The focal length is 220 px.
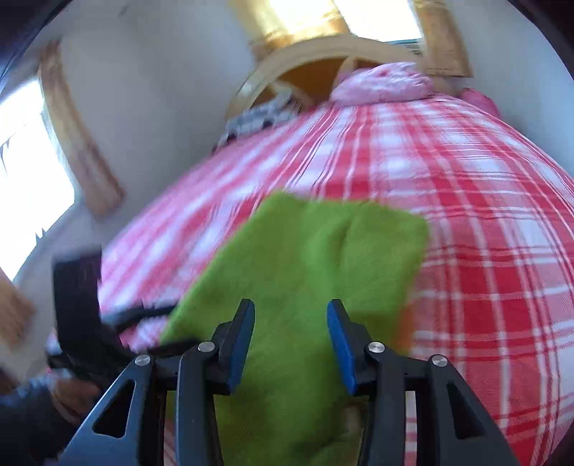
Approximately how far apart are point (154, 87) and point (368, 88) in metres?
2.005

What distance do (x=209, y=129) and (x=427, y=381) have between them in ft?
7.184

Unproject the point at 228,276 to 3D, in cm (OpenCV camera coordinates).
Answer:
(-5.4, 2.7, 18.8)

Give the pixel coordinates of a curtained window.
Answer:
(39, 172)

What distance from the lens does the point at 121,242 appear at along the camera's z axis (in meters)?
0.660

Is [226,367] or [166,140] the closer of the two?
[226,367]

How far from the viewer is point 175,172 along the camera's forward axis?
5.842 ft

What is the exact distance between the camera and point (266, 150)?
715mm

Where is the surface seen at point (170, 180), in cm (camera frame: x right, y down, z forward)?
(-107.9, -59.6, 172.7)

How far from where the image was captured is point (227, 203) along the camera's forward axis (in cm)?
45.2

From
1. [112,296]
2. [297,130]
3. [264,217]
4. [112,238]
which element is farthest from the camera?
[112,238]

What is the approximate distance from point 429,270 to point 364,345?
0.450ft

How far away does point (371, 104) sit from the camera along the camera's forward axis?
843 millimetres

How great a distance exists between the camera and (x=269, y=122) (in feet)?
3.995

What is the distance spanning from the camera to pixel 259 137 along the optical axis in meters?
1.003

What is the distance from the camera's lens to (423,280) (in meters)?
0.167

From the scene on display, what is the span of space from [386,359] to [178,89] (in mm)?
2397

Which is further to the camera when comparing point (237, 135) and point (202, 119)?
point (202, 119)
